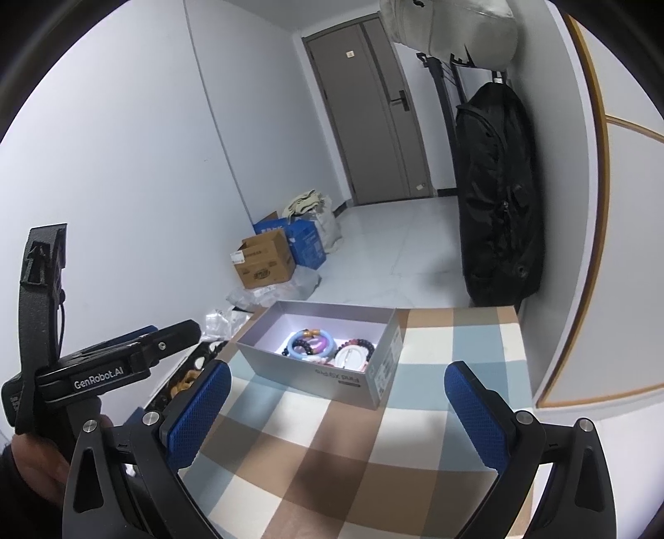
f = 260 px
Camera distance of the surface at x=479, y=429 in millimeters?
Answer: around 69 mm
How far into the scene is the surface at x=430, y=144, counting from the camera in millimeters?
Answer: around 1988 mm
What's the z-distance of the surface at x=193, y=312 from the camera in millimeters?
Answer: around 1061 mm
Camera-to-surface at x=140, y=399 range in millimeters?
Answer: around 754 mm
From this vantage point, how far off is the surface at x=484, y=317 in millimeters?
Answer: around 298 mm
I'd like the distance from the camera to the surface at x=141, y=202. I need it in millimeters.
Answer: around 794 mm
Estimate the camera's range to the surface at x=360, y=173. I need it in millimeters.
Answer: around 2423 mm
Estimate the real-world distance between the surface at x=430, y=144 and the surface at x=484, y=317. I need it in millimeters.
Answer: around 2271 mm
